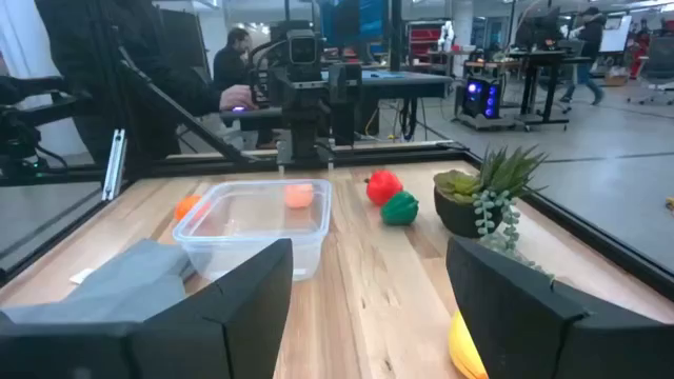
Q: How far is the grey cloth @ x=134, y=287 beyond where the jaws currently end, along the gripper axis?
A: approximately 178 mm
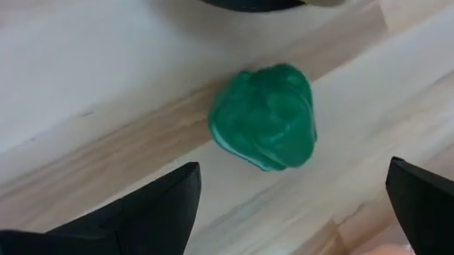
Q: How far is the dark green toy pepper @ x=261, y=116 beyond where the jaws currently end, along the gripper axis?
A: approximately 18 mm
